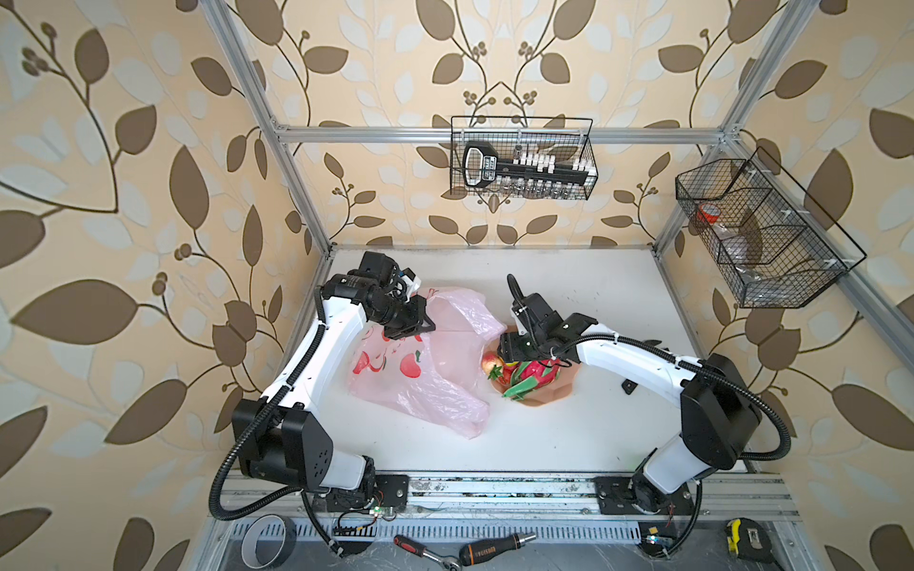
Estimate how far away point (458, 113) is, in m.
0.902
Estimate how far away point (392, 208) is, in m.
1.141
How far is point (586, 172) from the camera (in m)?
0.840
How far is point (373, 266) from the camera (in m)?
0.641
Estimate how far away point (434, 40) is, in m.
0.782
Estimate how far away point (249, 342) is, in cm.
86.5
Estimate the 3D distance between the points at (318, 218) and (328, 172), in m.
0.191
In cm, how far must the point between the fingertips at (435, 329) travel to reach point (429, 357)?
7.1
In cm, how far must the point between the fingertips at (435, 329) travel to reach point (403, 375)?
11.9
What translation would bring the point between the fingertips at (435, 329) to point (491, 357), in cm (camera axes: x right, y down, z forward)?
13.1, 7.6, 6.4
